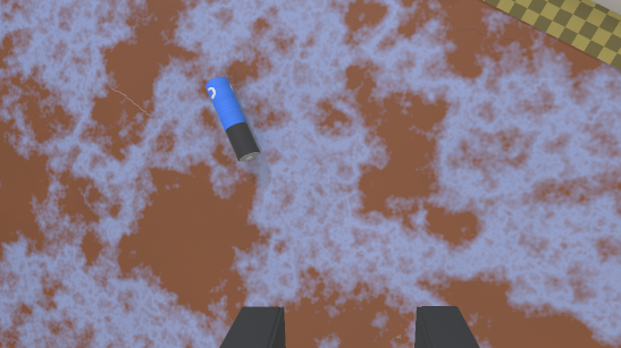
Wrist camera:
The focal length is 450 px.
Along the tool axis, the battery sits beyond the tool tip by 6.9 inches.
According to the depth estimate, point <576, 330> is 9.7 inches from the camera.
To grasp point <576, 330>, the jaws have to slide right.
